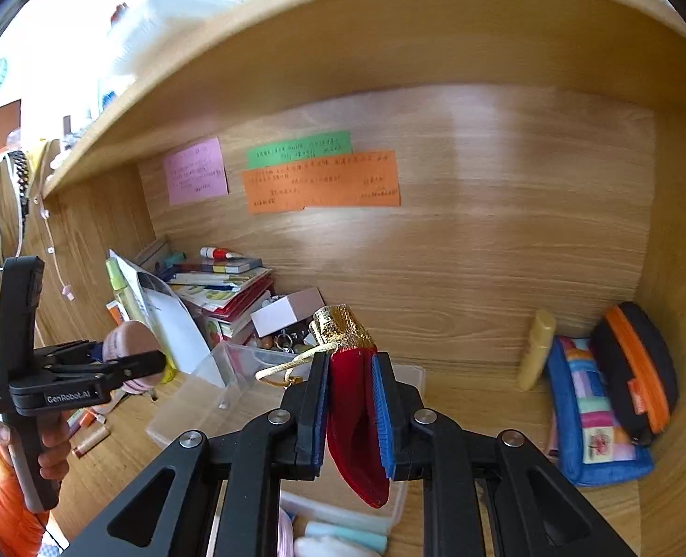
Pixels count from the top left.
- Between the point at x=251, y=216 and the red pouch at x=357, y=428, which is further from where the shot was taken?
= point at x=251, y=216
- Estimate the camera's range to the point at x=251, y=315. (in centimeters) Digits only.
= 36.5
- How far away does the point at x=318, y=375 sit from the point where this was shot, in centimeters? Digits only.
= 9.8
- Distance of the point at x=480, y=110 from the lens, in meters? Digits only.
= 0.227
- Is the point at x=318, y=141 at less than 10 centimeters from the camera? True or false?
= False
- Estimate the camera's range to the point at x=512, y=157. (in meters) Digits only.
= 0.237
